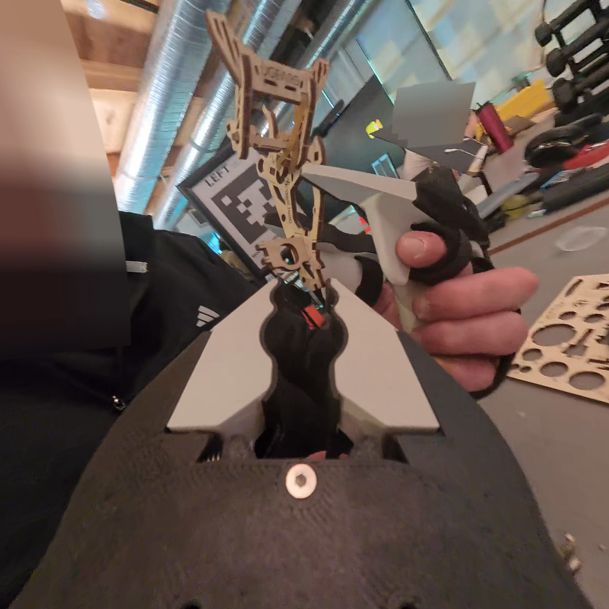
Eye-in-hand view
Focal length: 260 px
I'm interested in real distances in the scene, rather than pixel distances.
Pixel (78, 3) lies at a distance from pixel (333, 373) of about 11.2 ft.
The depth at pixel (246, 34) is 7.9 ft.
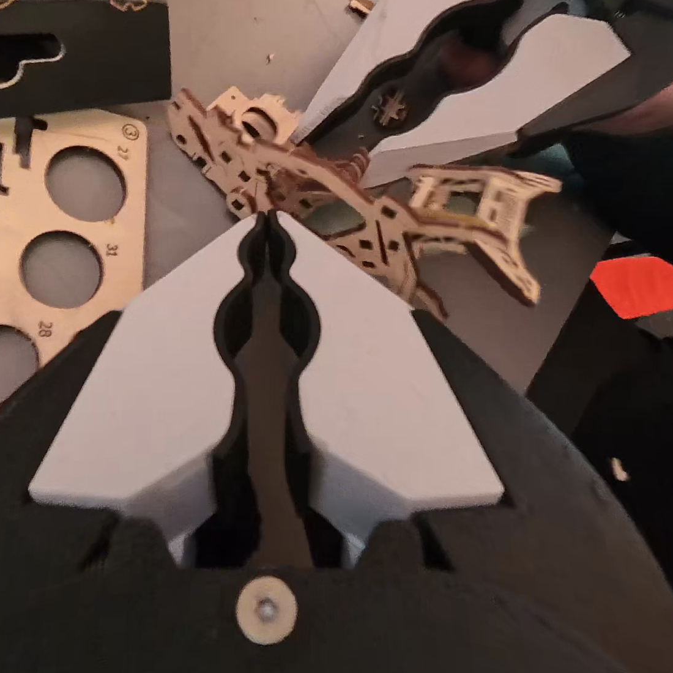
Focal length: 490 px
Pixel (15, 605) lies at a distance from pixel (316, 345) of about 0.2 ft.
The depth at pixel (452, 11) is 0.5 ft.
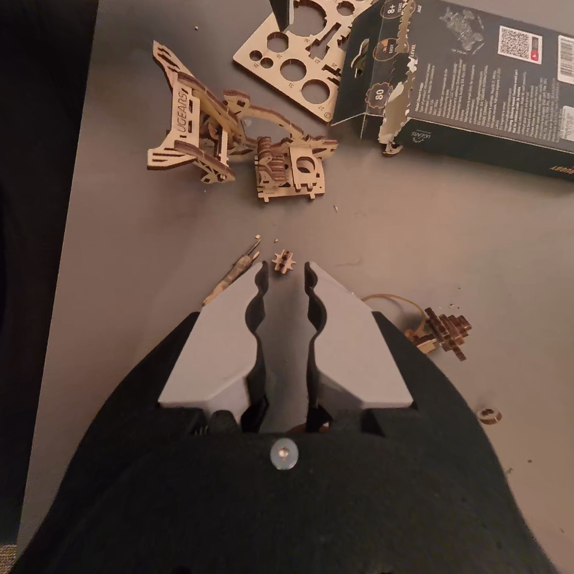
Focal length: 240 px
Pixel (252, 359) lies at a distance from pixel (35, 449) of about 0.6 ft.
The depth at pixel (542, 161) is 0.5 ft.
